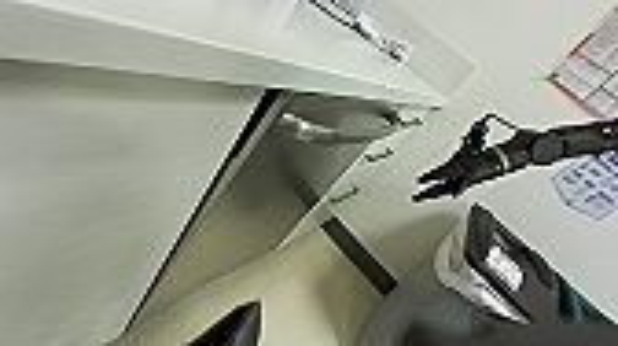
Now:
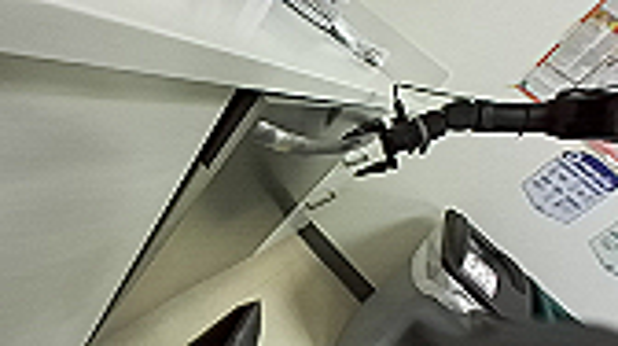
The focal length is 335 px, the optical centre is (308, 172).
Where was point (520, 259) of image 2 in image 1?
[548, 255]
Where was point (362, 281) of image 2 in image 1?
[384, 274]
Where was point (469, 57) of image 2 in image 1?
[496, 49]
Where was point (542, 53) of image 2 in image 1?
[575, 42]
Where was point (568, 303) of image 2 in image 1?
[597, 300]
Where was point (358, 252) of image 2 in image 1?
[381, 245]
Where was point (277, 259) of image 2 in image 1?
[301, 251]
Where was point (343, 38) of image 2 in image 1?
[369, 35]
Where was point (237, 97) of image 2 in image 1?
[265, 95]
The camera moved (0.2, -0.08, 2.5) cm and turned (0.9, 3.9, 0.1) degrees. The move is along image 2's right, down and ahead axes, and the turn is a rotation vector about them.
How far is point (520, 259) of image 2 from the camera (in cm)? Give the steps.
Match in image 1: (548, 255)
Lens distortion: small
Without the rotation = (548, 255) rotated by (-0.9, -3.9, -0.1) degrees = (516, 256)
Shift in x = 516 − 520 = -4 px, too small to triangulate
Depth by eye ≈ 134.3 cm
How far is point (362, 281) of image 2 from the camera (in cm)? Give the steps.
Match in image 1: (384, 274)
Lens distortion: small
Without the rotation = (384, 274) rotated by (-0.9, -3.9, -0.1) degrees = (361, 278)
Shift in y = 278 − 281 = -3 px, too small to triangulate
Depth by eye ≈ 165.1 cm
